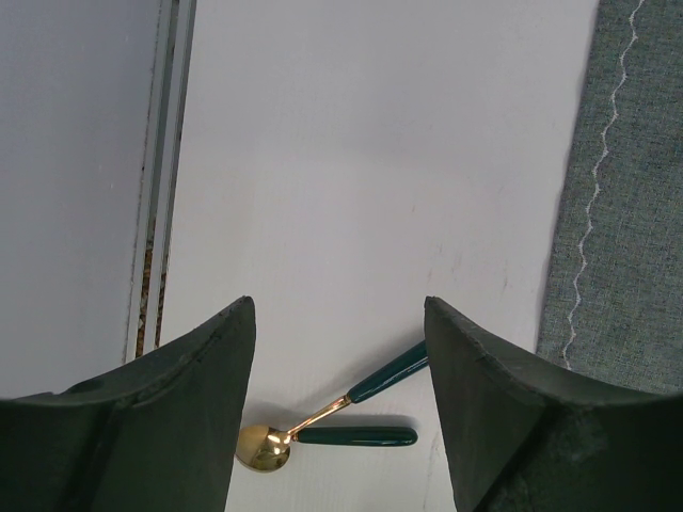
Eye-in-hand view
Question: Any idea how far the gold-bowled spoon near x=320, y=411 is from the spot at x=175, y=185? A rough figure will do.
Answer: 209 mm

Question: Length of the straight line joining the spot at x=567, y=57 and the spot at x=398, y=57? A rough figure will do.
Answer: 106 mm

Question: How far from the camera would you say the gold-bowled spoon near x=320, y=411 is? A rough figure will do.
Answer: 304 mm

